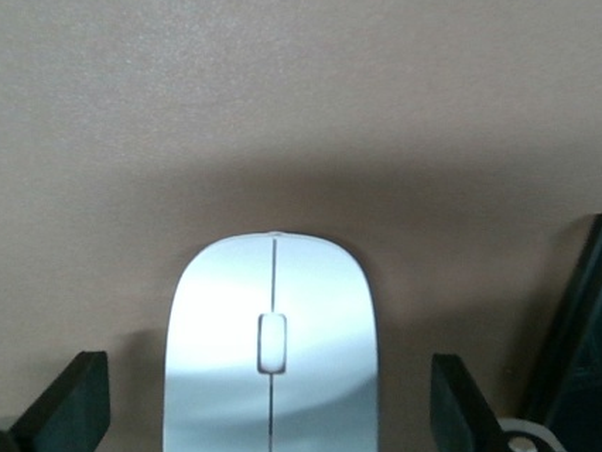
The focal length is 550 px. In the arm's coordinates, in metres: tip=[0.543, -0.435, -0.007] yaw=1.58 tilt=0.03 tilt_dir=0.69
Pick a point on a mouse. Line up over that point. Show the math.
Mouse: at (270, 397)
Spot straight below the gripper: (271, 367)
Offset right in the picture: about 0.001 m
Offset up in the picture: about 0.001 m
Picture right, in the arm's axes = (cos(yaw), sin(yaw)) = (cos(1.58), sin(1.58)) = (-0.009, 1.000)
Picture up, in the arm's axes = (-sin(yaw), cos(yaw)) = (-1.000, -0.009)
Move = offset right * picture right + offset up * picture up = 0.001 * (-0.009, 1.000) + 0.001 * (-1.000, -0.009) = (-0.001, 0.001) m
Goal = tip + move = (0.543, -0.435) + (-0.001, 0.001) = (0.542, -0.434) m
Distance to move = sqrt((-0.001)^2 + 0.001^2) = 0.001 m
Lined up before moving (within 0.02 m)? 0.001 < 0.02, so yes
